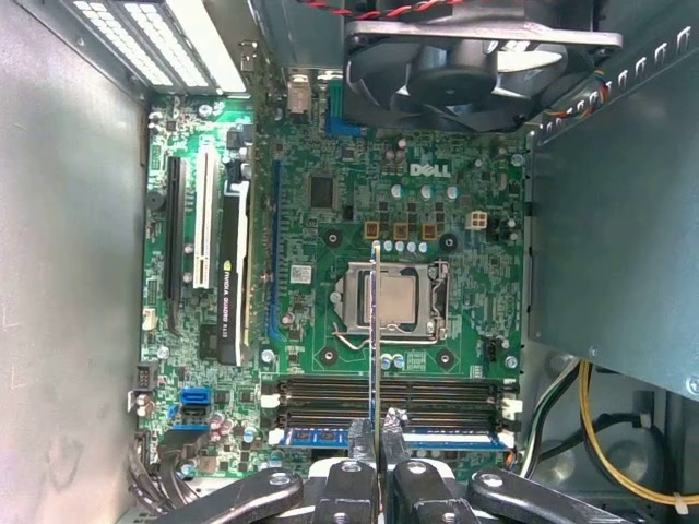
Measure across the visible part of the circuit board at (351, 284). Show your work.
Physical size ≈ 24.3 cm
Endpoints: (144, 279), (521, 289)
Size in pixels = √((521 - 144)² + (289 - 279)²) = 377 px
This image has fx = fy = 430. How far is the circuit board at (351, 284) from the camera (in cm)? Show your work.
Depth = focal length × physical size / size in pixels = 430 × 24.3 / 377 = 27.7 cm
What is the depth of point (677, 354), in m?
0.162
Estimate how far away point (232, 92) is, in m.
0.274
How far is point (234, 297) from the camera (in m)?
0.206
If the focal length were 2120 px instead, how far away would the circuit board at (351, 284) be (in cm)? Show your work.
Depth = focal length × physical size / size in pixels = 2120 × 24.3 / 377 = 136.6 cm
